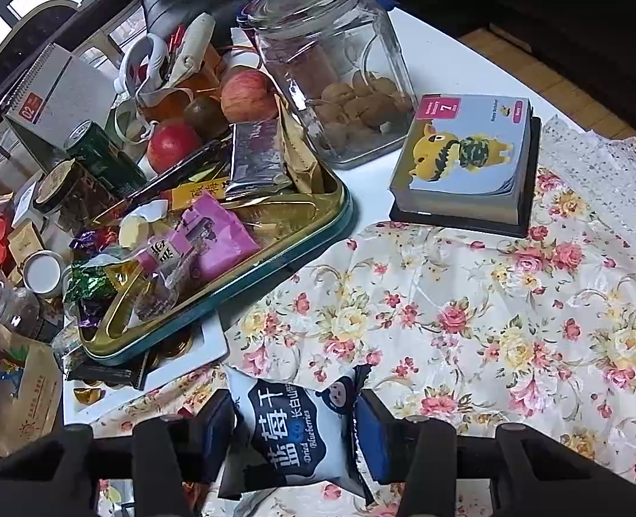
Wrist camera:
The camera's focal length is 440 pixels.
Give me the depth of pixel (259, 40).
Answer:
About 14.3 in
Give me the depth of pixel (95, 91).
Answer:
About 24.1 in
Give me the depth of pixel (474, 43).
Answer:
About 36.7 in
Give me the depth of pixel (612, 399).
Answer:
About 9.2 in
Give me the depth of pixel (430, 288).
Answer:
About 13.0 in
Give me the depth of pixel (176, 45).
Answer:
About 25.3 in
